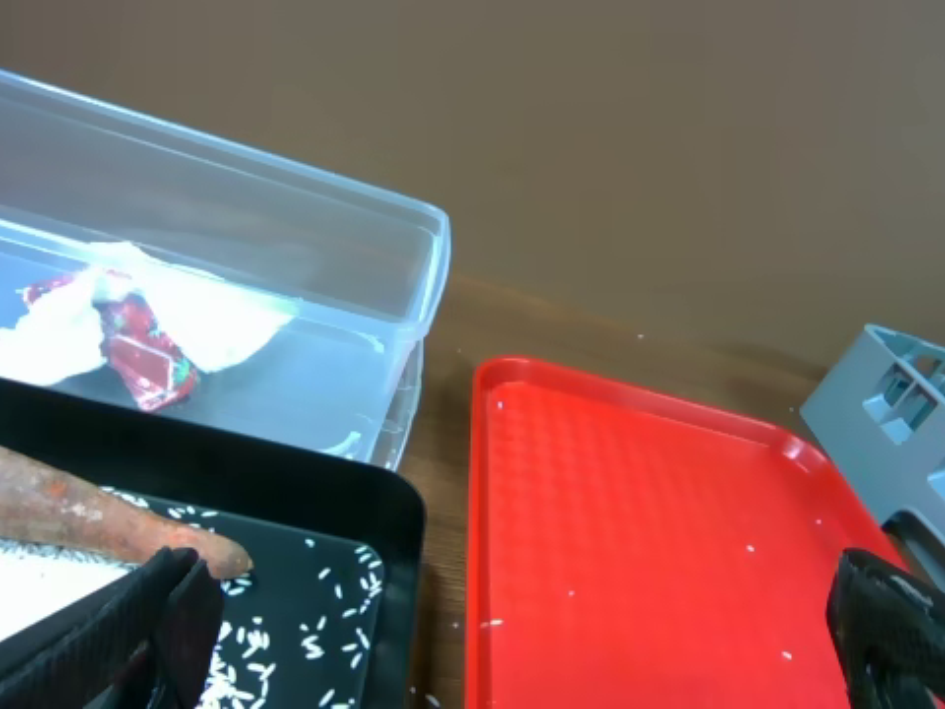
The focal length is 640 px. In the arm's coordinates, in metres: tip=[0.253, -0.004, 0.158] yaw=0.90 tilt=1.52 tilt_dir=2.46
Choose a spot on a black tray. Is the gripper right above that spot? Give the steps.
Black tray: at (144, 453)
Going straight down, the gripper lands: below the image
Offset right in the image: about -0.126 m
Offset up in the image: about 0.155 m
Image right, in the arm's axes = (cos(yaw), sin(yaw)) = (cos(0.90), sin(0.90)) = (0.622, 0.783)
Image up, in the arm's axes = (-sin(yaw), cos(yaw)) = (-0.783, 0.622)
Move = offset right * image right + offset up * image up = -0.126 * (0.622, 0.783) + 0.155 * (-0.783, 0.622) = (-0.200, -0.002) m
Target = tip + move = (0.253, -0.004) + (-0.200, -0.002) = (0.053, -0.006) m
Distance to move = sqrt((-0.200)^2 + (-0.002)^2) = 0.200 m
Lined up (within 0.02 m)? 0.200 >= 0.02, so no
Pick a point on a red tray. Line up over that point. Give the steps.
Red tray: at (666, 522)
Going straight down, the gripper lands: below the image
Offset right in the image: about 0.151 m
Offset up in the image: about 0.228 m
Image right, in the arm's axes = (cos(yaw), sin(yaw)) = (cos(0.90), sin(0.90)) = (0.622, 0.783)
Image up, in the arm's axes = (-sin(yaw), cos(yaw)) = (-0.783, 0.622)
Move = offset right * image right + offset up * image up = 0.151 * (0.622, 0.783) + 0.228 * (-0.783, 0.622) = (-0.085, 0.260) m
Target = tip + move = (0.253, -0.004) + (-0.085, 0.260) = (0.168, 0.256) m
Distance to move = sqrt((-0.085)^2 + 0.260^2) = 0.274 m
Lined up before moving (within 0.02 m)? 0.274 >= 0.02, so no
